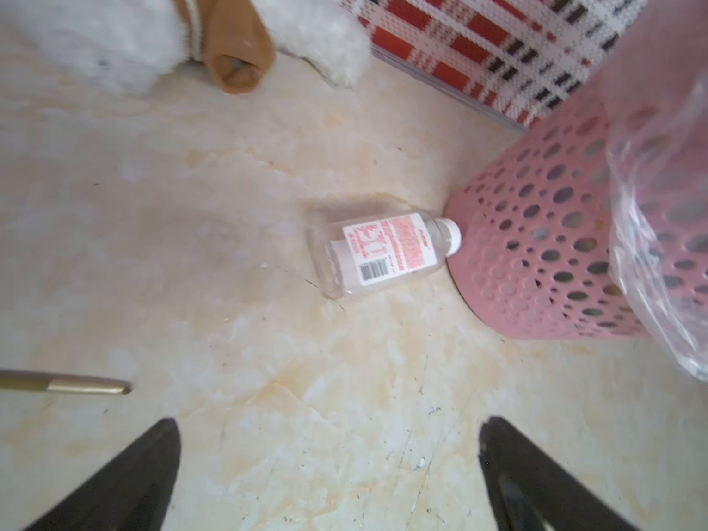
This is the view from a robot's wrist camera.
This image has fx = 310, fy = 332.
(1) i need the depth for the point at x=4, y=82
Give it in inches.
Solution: approximately 8.4 inches
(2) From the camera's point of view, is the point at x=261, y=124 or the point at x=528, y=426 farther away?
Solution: the point at x=528, y=426
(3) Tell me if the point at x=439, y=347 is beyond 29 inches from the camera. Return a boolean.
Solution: false
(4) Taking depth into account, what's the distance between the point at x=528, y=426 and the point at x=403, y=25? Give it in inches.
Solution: approximately 20.3 inches
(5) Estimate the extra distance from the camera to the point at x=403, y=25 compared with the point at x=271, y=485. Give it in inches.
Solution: approximately 8.9 inches
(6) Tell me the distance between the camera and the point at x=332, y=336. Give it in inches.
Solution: approximately 11.1 inches
